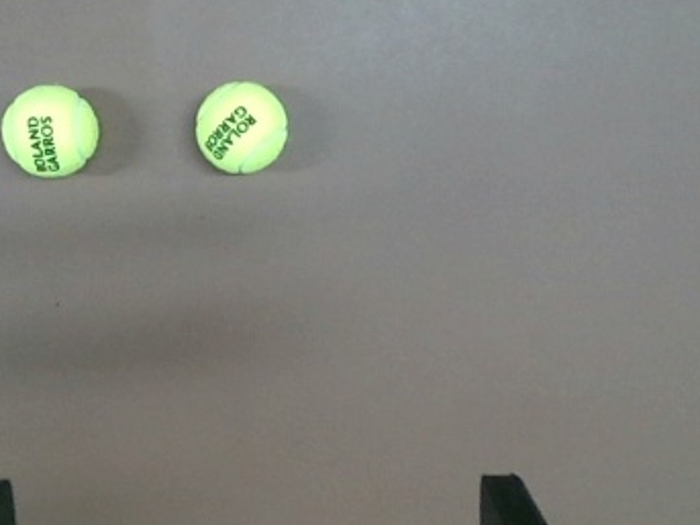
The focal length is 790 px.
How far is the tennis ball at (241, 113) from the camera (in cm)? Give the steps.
True size ≈ 6.5 cm
Edge pixels: (241, 82), (241, 172)
Size in the image = 172 - 82 = 90 px
Distance from the camera = focal length * true size / size in the image = 790 * 6.5 / 90 = 57.1 cm
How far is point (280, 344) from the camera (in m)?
0.65
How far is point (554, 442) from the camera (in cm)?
67.1
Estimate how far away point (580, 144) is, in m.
0.63
